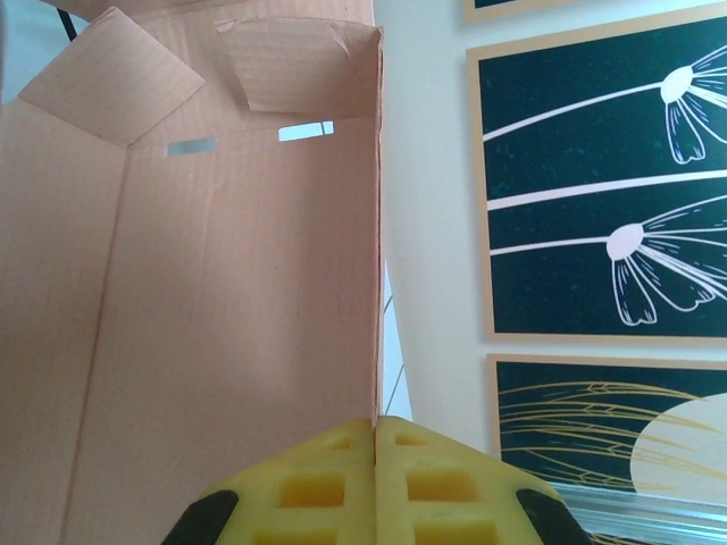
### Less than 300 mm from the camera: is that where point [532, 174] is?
Nope

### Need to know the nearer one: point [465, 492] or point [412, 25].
point [465, 492]

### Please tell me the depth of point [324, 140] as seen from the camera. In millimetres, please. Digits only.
153

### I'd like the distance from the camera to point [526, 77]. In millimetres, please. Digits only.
416

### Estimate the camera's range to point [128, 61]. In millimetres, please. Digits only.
142

